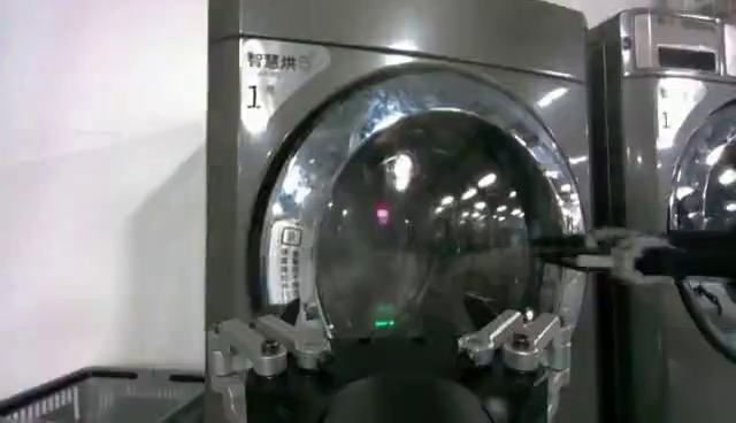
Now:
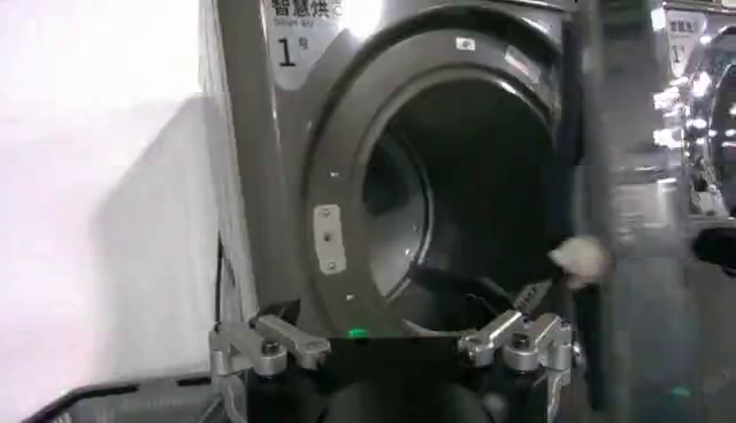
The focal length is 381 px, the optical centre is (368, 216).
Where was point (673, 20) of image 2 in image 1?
[666, 87]
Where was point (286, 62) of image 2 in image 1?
[253, 105]
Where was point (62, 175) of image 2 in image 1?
[108, 180]
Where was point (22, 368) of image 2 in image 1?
[48, 342]
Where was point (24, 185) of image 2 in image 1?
[78, 185]
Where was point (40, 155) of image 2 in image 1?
[95, 162]
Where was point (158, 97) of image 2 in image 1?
[197, 120]
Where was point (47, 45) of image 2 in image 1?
[117, 72]
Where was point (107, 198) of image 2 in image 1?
[141, 203]
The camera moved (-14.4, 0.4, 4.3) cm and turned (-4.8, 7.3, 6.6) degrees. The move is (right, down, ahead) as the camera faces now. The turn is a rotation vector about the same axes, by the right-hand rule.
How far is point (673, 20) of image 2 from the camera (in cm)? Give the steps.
Match in image 1: (666, 87)
Lens distortion: small
With the camera's turn undone = (666, 87) rotated by (4.8, -7.3, -6.6) degrees = (586, 33)
Shift in x = 586 - 673 = -87 px
Pixels from centre = 586 - 368 = 218 px
Depth = (focal length · move right - pixels from centre · move ahead) / shift = (381 · (-14.4) - 218 · 4.3) / (-87) = (-5486.4 - 937.4) / (-87) = -6423.8 / (-87) = 73.8 cm
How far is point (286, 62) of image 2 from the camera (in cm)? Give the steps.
Match in image 1: (253, 105)
Lens distortion: small
With the camera's turn undone = (253, 105) rotated by (4.8, -7.3, -6.6) degrees = (178, 81)
Shift in x = 178 - 286 = -108 px
Pixels from centre = 178 - 368 = -190 px
Depth = (focal length · move right - pixels from centre · move ahead) / shift = (381 · (-14.4) - (-190) · 4.3) / (-108) = (-5486.4 - (-817)) / (-108) = -4669.4 / (-108) = 43.2 cm
